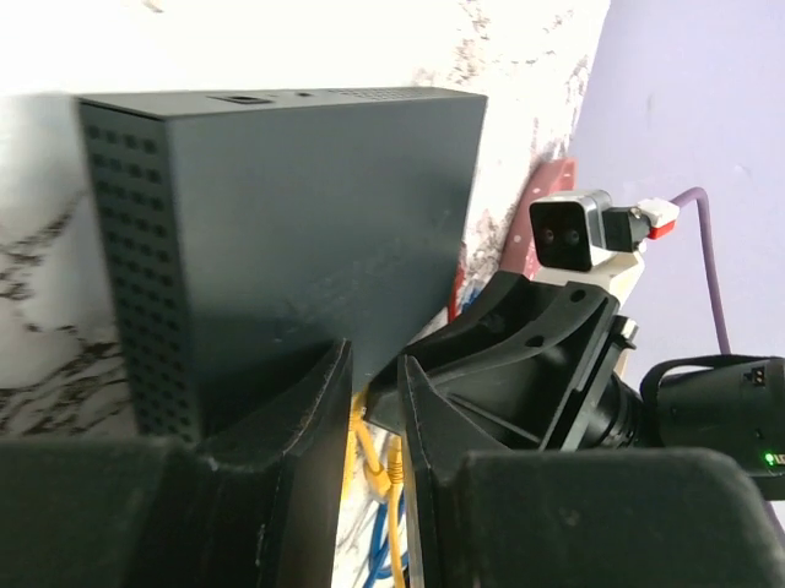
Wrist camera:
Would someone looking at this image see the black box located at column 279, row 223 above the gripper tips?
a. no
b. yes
b
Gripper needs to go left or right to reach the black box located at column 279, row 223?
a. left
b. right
a
